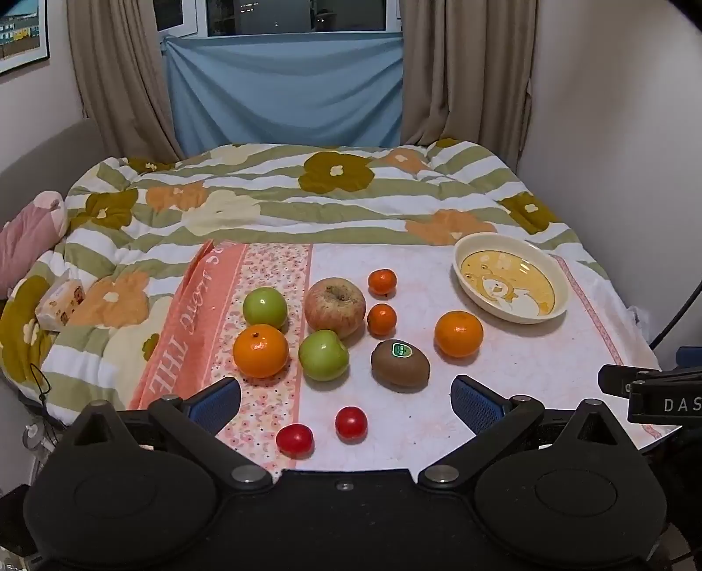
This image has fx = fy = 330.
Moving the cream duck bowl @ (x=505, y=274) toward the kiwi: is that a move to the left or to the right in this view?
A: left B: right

A

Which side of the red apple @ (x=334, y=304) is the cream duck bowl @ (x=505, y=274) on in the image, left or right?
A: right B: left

A

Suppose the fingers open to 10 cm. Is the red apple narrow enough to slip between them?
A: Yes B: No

A

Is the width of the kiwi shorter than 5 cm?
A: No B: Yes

A

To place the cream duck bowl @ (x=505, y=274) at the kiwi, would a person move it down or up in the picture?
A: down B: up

A

